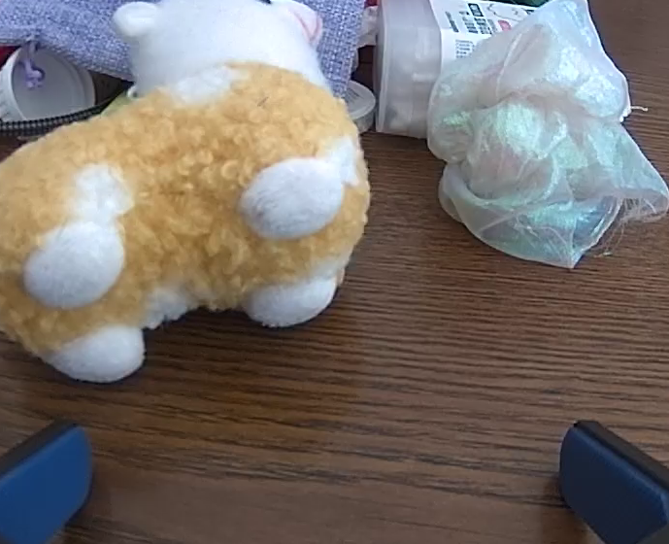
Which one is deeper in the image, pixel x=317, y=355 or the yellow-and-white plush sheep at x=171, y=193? pixel x=317, y=355
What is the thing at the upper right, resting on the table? It is a bunched-up pouch of shiny, sheer, iridescent whitish material.
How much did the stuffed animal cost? I can't tell its price from the photo.
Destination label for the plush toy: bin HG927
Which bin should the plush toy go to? The plush toy should go to bin HG927.
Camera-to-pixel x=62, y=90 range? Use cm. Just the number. 25.0
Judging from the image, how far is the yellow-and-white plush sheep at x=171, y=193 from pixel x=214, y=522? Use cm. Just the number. 7.2
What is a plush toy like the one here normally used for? It is normally used for cuddling, playing with or decoration.
